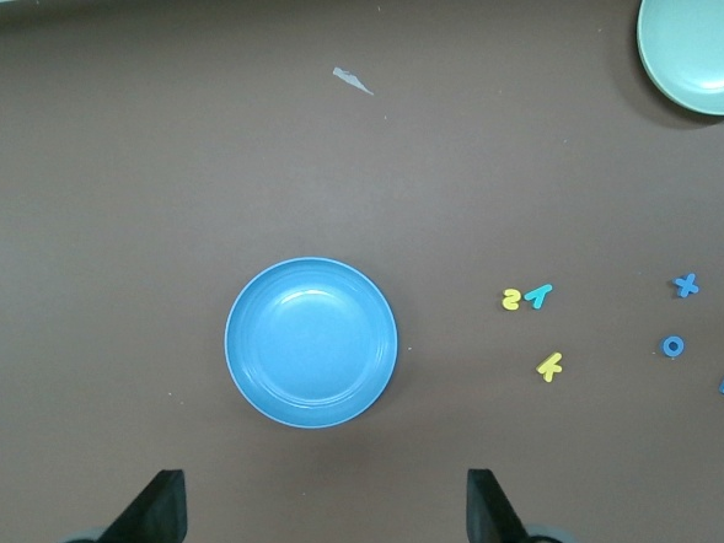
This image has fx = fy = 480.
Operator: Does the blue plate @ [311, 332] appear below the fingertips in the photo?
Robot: No
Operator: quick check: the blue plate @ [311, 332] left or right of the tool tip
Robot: Left
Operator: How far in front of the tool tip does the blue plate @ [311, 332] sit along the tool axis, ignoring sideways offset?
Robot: Around 398 mm
